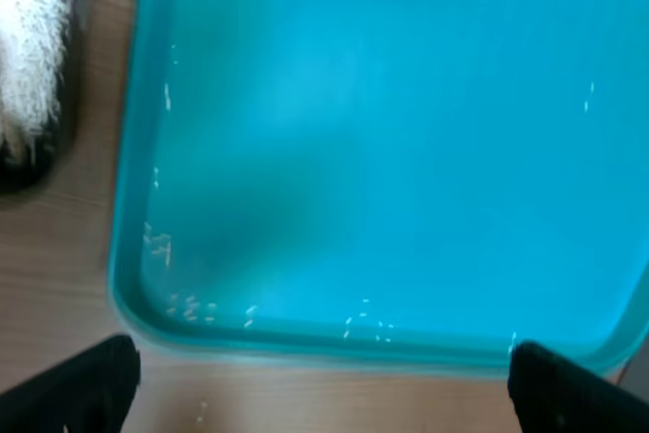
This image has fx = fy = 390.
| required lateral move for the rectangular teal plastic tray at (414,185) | right |
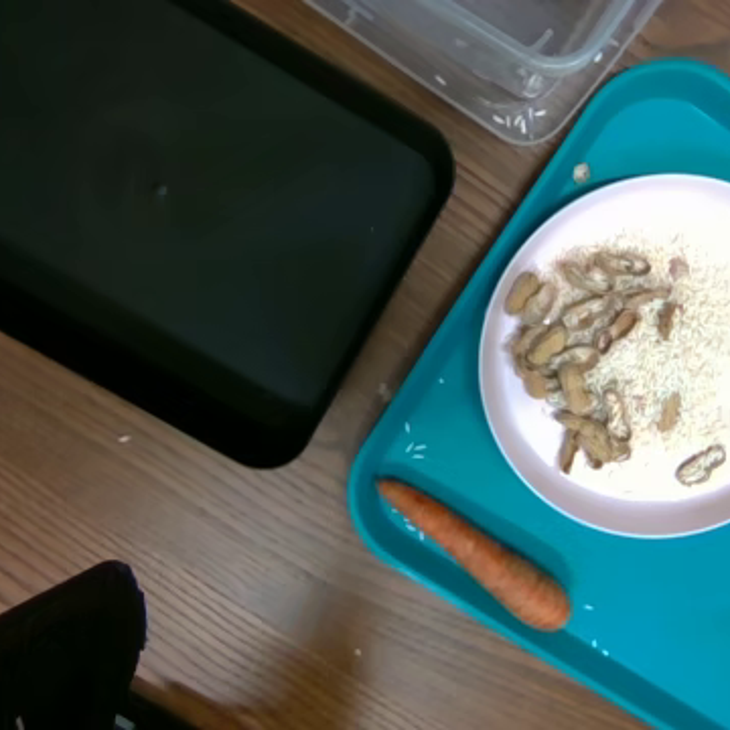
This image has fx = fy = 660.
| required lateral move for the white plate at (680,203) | right |
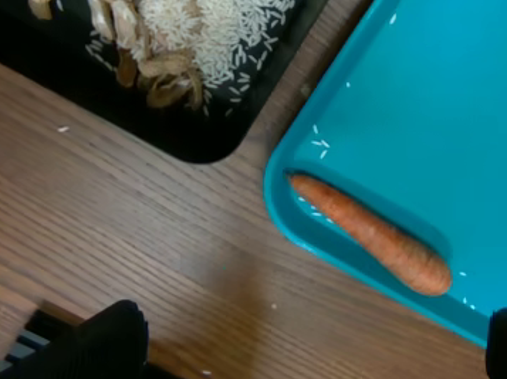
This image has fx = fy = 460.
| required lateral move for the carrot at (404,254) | right |
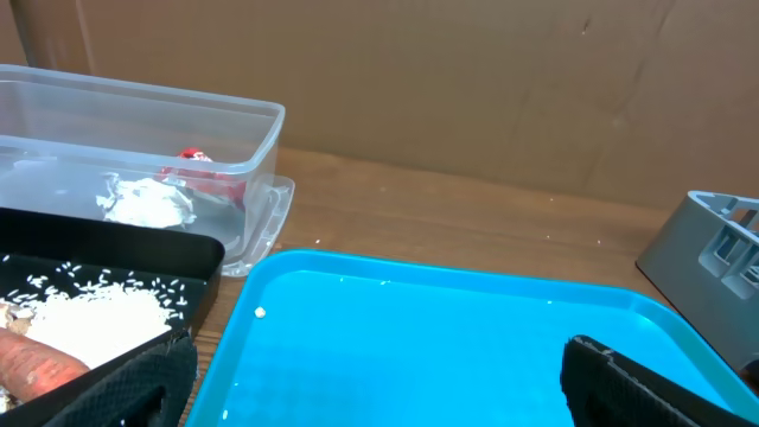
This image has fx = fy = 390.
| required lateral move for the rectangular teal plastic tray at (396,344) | right |
